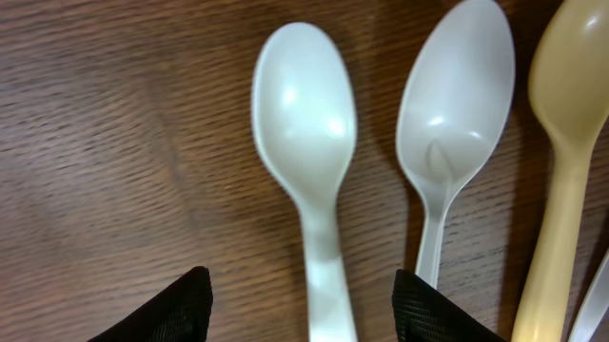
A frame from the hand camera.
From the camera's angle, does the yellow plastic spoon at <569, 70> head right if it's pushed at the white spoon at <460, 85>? no
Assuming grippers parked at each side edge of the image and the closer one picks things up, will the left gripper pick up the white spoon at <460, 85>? no
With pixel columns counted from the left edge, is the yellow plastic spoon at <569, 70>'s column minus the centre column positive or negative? positive
